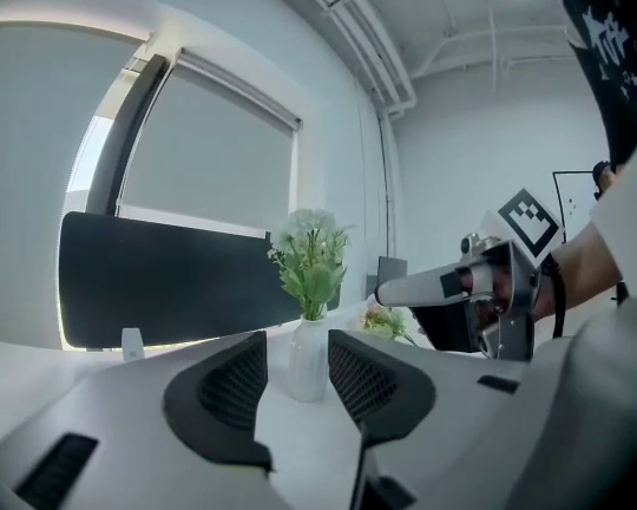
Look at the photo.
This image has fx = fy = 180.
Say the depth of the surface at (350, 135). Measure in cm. 103.4 centimetres
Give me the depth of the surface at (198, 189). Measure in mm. 503 millimetres
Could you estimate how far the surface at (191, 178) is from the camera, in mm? 479 millimetres
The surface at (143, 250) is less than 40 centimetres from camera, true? yes
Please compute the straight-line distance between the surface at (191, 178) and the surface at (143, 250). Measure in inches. 15.1 inches
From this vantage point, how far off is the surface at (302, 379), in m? 0.222 metres
